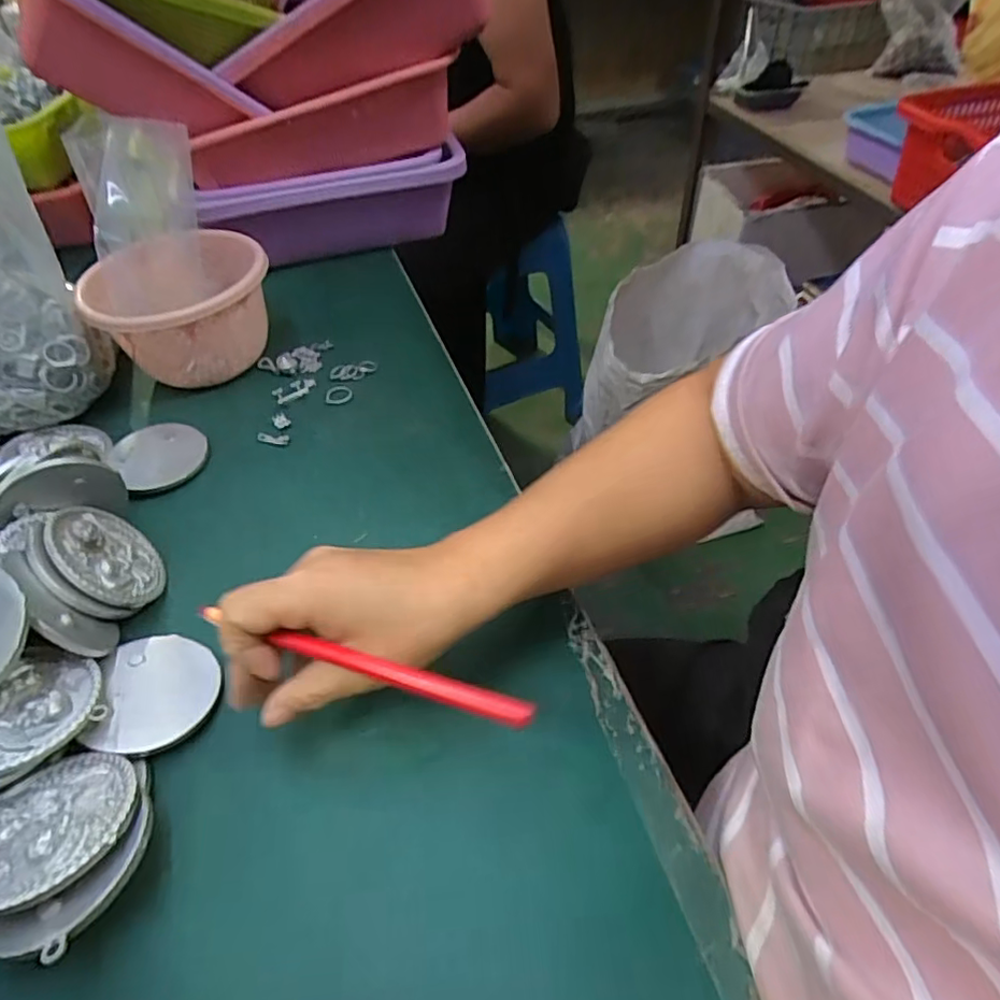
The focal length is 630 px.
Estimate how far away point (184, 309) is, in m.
0.505
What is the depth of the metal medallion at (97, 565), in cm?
39.0
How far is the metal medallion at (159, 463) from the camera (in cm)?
49.0
